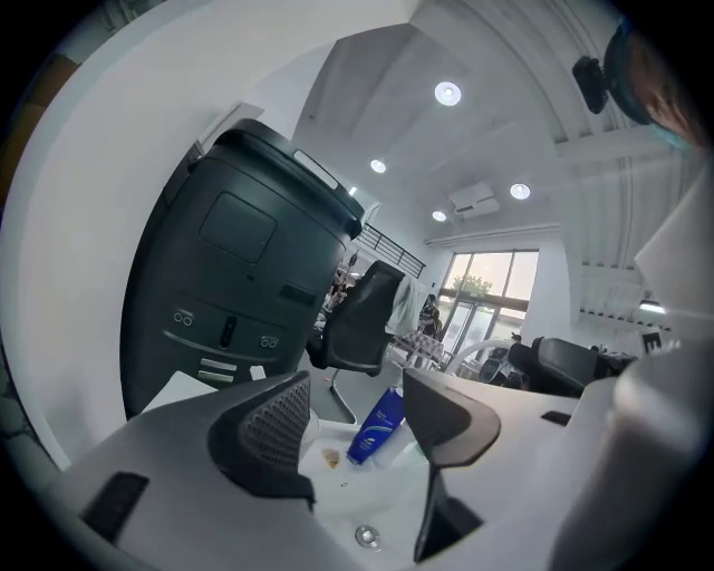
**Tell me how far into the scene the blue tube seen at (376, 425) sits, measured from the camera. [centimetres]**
25.8

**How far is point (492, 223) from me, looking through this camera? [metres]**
4.326

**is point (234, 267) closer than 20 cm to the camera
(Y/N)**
N.

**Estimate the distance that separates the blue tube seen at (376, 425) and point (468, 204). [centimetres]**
612.2

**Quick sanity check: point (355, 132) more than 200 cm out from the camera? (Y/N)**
Y.

